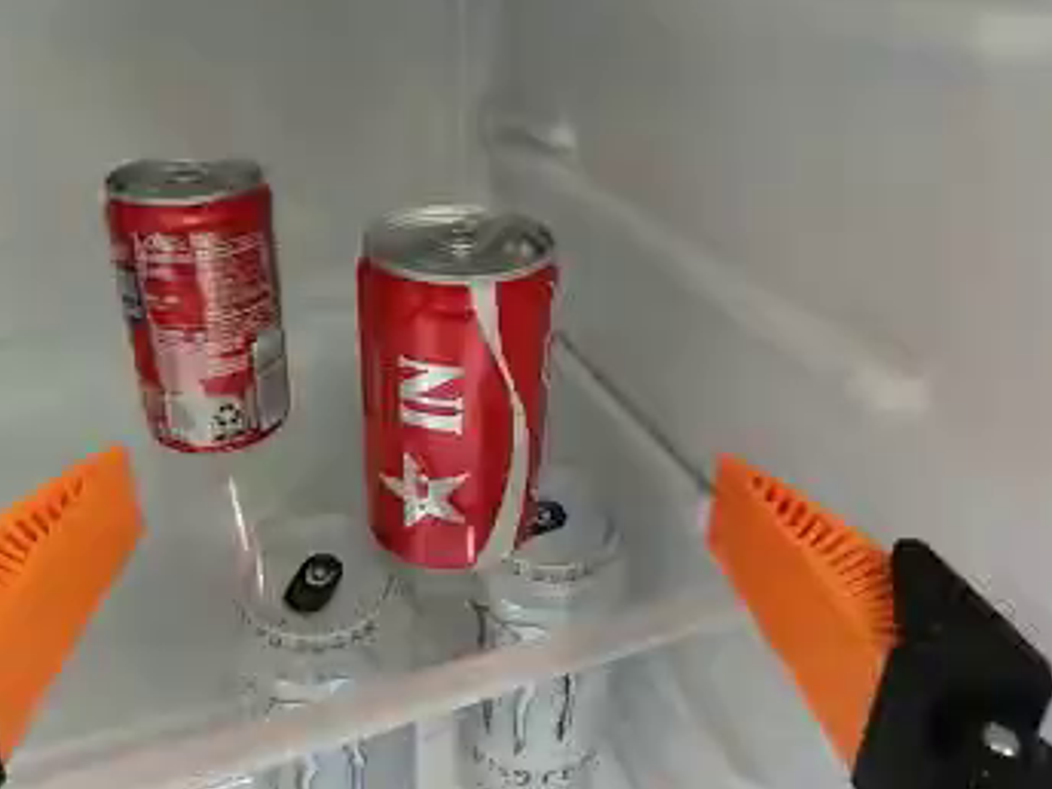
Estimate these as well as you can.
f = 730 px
<question>Ignoring the half of the frame that the drink is in, which half remains to look at, right or left? Return JSON.</question>
<answer>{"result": "right"}</answer>
<question>Which half of the photo could you skip when looking for the drink, left or right? Return JSON.</question>
<answer>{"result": "right"}</answer>
